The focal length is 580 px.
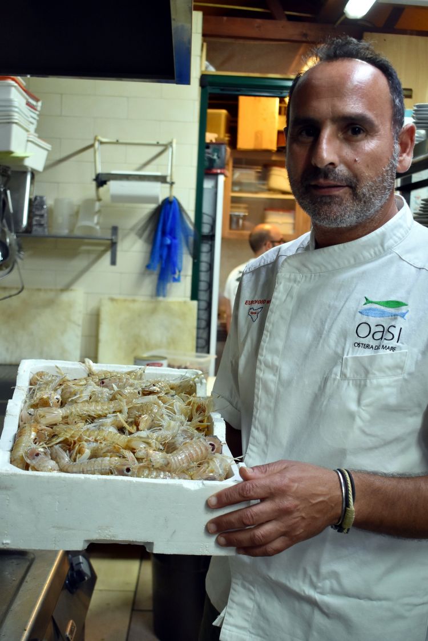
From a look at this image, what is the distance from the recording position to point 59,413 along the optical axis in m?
1.05

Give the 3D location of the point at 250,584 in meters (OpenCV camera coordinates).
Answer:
(0.08, 0.56, 1.22)

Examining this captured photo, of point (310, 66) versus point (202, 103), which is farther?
point (202, 103)

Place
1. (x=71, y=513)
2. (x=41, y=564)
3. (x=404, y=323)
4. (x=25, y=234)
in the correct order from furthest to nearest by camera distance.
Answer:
(x=25, y=234) → (x=41, y=564) → (x=404, y=323) → (x=71, y=513)

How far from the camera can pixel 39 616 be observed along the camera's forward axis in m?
1.18

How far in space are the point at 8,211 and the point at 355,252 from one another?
2.72m

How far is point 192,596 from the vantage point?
247 cm

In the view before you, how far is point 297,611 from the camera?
1.16 meters

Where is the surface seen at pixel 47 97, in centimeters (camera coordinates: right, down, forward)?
(-111, -148, 384)

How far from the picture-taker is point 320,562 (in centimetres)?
113

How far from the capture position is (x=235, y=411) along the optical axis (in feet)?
4.75

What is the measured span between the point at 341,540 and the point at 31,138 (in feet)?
9.37

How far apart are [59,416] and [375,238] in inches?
28.3

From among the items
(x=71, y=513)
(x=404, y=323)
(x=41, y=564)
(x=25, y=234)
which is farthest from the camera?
(x=25, y=234)

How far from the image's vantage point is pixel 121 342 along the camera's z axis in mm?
3984

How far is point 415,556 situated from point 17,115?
275cm

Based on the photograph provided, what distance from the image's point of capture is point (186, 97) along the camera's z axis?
3.89 metres

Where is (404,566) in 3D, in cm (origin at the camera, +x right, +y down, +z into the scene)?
(37, 48, 113)

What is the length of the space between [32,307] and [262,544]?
130 inches

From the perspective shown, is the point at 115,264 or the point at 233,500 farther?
the point at 115,264

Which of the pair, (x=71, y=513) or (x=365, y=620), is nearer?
(x=71, y=513)

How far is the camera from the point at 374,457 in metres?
1.10

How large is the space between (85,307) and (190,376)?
284 centimetres
